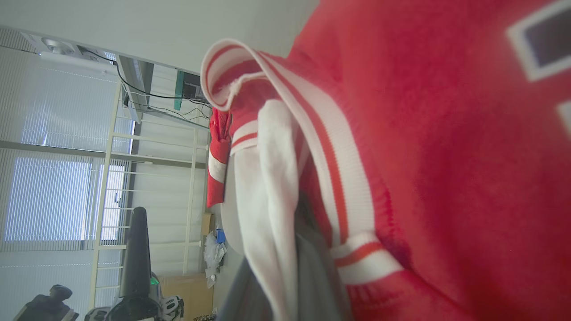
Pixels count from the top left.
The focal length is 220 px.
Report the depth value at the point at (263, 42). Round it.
around 0.27 m
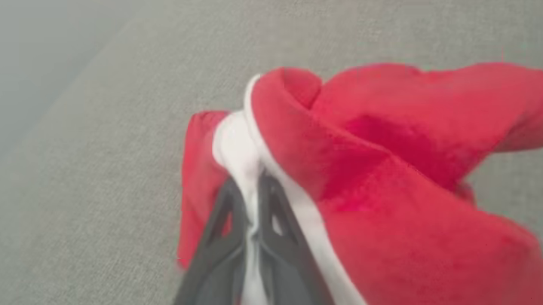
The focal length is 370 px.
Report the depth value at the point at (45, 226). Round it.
around 0.23 m
